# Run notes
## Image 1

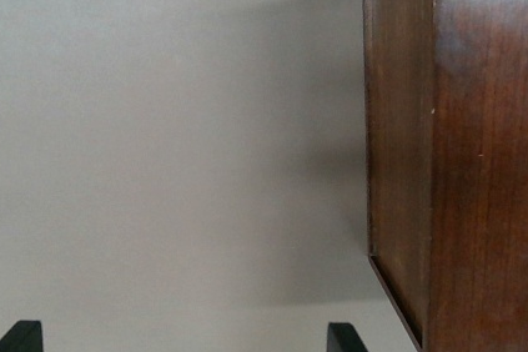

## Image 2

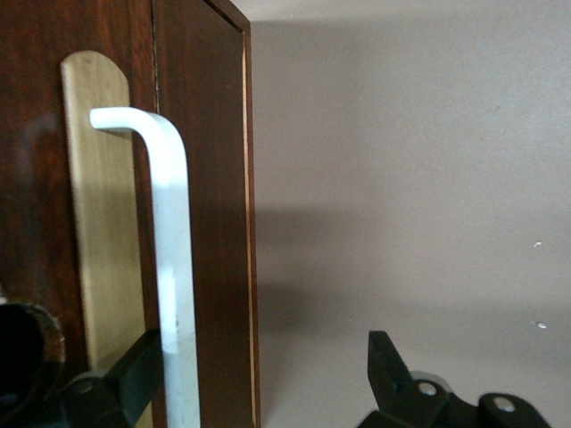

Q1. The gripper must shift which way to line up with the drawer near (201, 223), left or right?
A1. left

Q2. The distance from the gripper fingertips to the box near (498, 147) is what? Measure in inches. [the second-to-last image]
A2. about 12.5 inches

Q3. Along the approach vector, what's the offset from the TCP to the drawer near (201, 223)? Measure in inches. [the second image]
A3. about 2.0 inches

